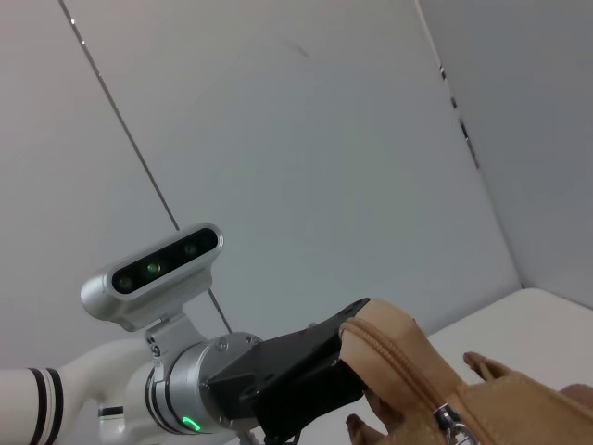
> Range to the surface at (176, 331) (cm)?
34.8 centimeters
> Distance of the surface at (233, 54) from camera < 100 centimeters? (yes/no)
Yes
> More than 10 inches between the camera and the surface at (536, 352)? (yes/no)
Yes
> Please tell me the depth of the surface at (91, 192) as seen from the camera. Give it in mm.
679 millimeters
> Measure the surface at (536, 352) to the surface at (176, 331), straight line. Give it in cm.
47.2 centimeters
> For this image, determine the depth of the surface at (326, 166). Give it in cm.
73.3 centimeters
